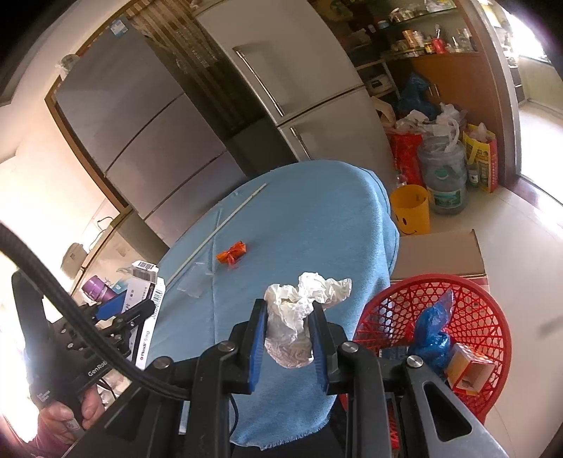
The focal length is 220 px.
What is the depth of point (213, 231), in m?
0.69
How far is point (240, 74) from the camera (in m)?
0.71
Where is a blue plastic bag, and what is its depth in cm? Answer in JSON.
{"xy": [431, 331], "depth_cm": 21.3}
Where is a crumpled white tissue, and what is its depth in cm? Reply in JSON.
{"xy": [299, 317], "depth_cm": 11.5}
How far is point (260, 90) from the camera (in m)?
0.76
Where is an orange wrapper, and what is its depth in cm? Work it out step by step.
Pixel: (232, 253)
Opposite edges: (220, 263), (246, 246)
Apparent size = sqrt((246 - 220)**2 + (263 - 246)**2) = 31 px
Real size ~ 7.1 cm
Distance from the camera = focal length * real size / apparent size = 220 * 7.1 / 31 = 50.4 cm
